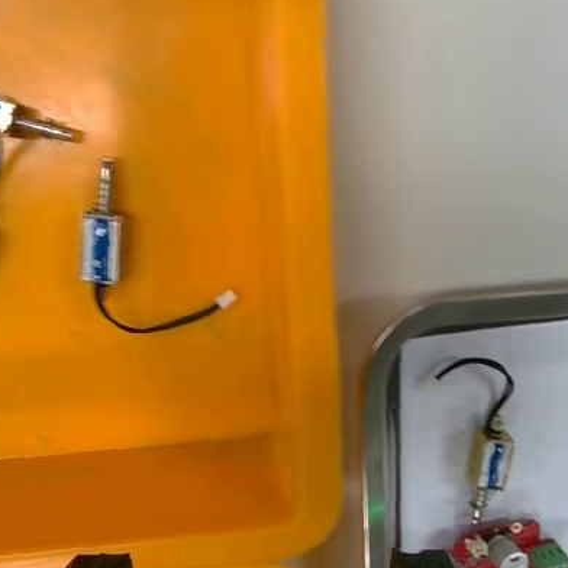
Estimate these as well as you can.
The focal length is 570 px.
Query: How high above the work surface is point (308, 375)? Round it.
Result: 7 cm
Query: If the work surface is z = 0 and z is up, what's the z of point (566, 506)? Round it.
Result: 0 cm
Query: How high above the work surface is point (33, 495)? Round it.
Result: 3 cm
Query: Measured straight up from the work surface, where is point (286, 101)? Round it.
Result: 7 cm
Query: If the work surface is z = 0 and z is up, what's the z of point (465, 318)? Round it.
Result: 2 cm
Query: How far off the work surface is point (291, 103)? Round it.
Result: 7 cm
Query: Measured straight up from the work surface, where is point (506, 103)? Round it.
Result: 0 cm
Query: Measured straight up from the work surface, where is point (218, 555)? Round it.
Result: 6 cm
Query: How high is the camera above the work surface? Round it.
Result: 26 cm
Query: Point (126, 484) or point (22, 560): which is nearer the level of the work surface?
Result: point (126, 484)
